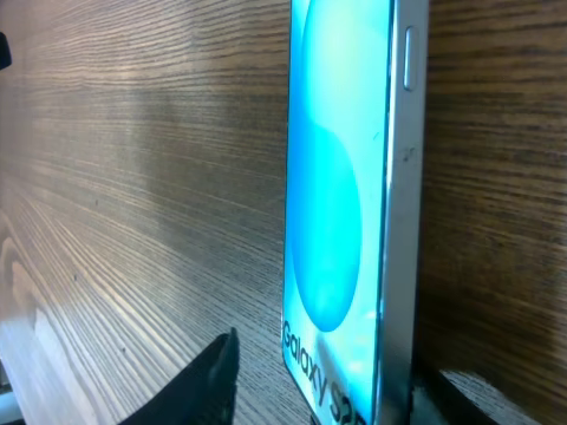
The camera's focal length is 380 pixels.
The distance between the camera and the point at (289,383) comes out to 145 mm.
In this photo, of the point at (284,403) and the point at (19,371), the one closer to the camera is the point at (284,403).
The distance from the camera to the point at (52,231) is 377 mm.
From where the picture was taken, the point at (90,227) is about 300 mm away.
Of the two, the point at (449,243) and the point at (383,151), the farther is the point at (449,243).
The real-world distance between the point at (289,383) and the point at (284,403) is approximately 10 mm.
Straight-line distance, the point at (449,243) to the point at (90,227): 277 mm.
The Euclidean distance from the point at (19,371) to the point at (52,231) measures 270 mm.
